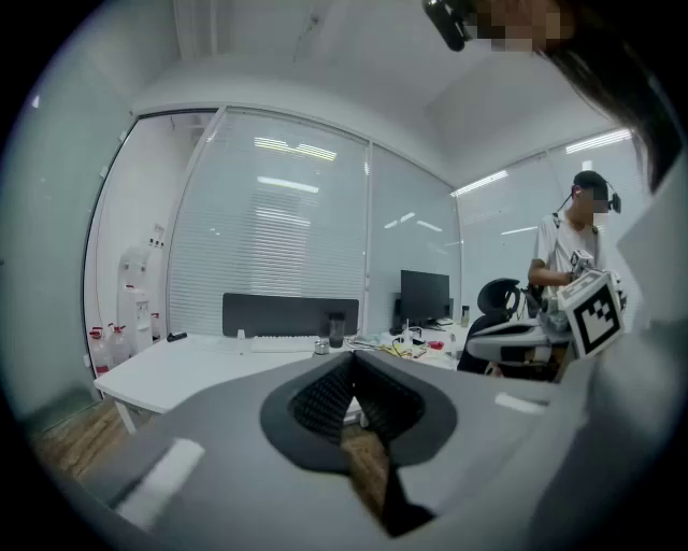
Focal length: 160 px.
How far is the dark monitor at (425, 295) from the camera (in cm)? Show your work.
Actual size: about 34.3 cm
Endpoints: (425, 273), (425, 320)
Apparent size = 320 - 273 = 47 px
Distance = focal length * actual size / apparent size = 160 * 34.3 / 47 = 116.8 cm
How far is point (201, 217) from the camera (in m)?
0.697
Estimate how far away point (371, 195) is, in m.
1.142
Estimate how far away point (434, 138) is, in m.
1.600
